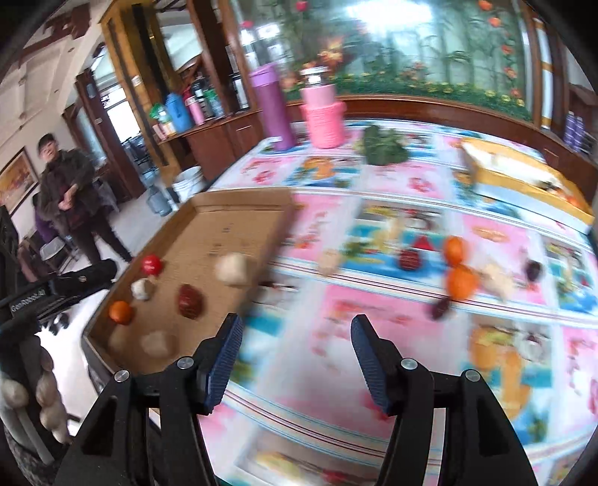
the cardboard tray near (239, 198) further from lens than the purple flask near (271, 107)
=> no
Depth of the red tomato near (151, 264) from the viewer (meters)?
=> 0.285 meters
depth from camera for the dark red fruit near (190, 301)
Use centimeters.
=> 22.0 centimeters
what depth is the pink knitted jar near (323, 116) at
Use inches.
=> 16.0 inches
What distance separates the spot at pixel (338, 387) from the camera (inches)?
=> 6.2 inches
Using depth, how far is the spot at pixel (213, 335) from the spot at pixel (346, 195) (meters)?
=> 0.256 meters
